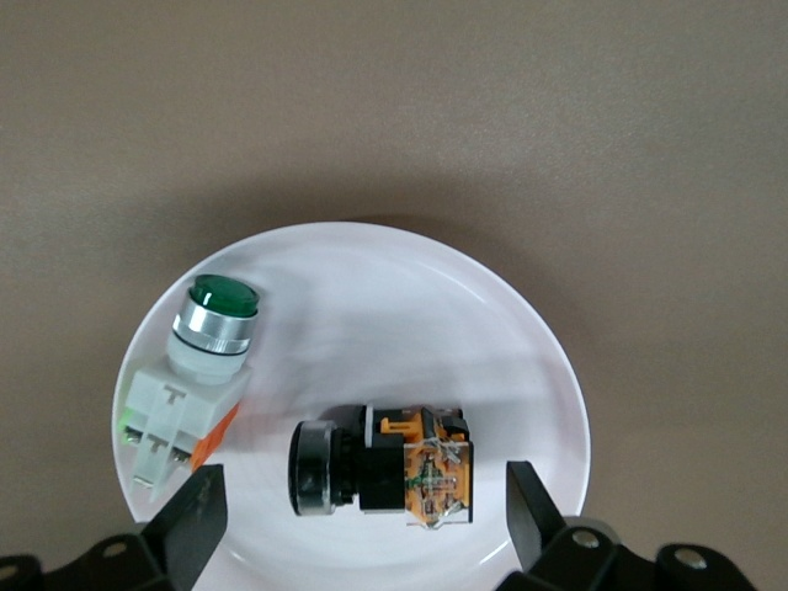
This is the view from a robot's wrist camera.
1. Compare the pink plate at [406, 309] and the orange switch at [376, 475]: which one is closer to the gripper's fingertips?
orange switch
2. Does the gripper move toward the green-and-white component at [203, 357] when it travels right? (Y/N)
N
3. So the gripper's too close to the green-and-white component at [203, 357] — which way should it move in the image, up or down?
down
